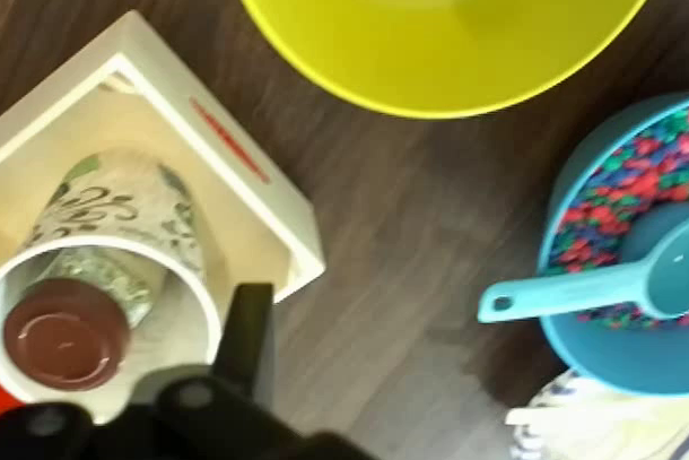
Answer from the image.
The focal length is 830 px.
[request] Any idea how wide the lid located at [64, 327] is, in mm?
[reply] about 42 mm
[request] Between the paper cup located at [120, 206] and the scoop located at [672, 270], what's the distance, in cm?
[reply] about 27.0 cm
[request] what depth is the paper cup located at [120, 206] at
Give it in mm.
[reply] about 327 mm
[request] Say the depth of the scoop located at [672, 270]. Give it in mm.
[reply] about 415 mm
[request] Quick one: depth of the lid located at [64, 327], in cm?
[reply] about 29.6 cm
